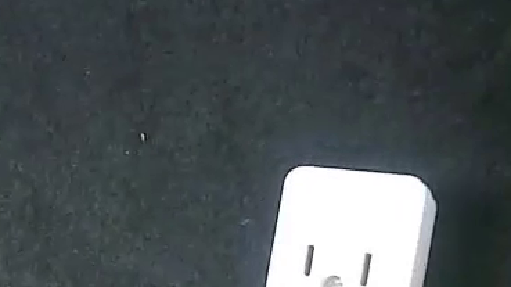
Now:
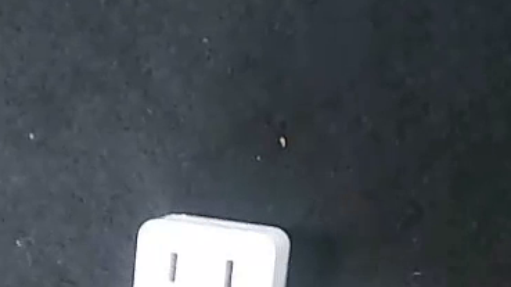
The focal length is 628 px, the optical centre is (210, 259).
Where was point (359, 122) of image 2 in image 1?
[197, 116]
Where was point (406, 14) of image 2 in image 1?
[224, 34]
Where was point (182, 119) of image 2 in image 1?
[74, 136]
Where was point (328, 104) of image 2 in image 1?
[175, 107]
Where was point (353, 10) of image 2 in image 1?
[188, 37]
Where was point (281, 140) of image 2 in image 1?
[143, 139]
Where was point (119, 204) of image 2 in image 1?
[31, 207]
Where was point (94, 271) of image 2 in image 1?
[12, 263]
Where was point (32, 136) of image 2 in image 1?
out of view
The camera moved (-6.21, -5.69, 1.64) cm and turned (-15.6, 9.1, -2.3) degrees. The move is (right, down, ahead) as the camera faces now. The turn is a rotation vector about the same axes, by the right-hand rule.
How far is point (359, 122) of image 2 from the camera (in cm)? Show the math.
Same point in image 1: (197, 116)
Lens distortion: small
With the camera's turn undone = (197, 116) rotated by (15.6, -9.1, 2.3) degrees = (99, -88)
Parallax in x = 99 - 359 = -260 px
Pixels from centre = 99 - 210 = -111 px
Depth = (focal length × move right - pixels from centre × move ahead) / parallax = (628 × (-6.21) - (-111) × 1.64) / (-260) = (-3899.88 - (-182.04)) / (-260) = -3717.84 / (-260) = 14.3 cm
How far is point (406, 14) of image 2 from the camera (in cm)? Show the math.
Same point in image 1: (224, 34)
Lens distortion: small
With the camera's turn undone = (224, 34) rotated by (15.6, -9.1, 2.3) degrees = (132, -191)
Parallax in x = 132 - 406 = -274 px
Pixels from centre = 132 - 210 = -78 px
Depth = (focal length × move right - pixels from centre × move ahead) / parallax = (628 × (-6.21) - (-78) × 1.64) / (-274) = (-3899.88 - (-127.92)) / (-274) = -3771.96 / (-274) = 13.8 cm
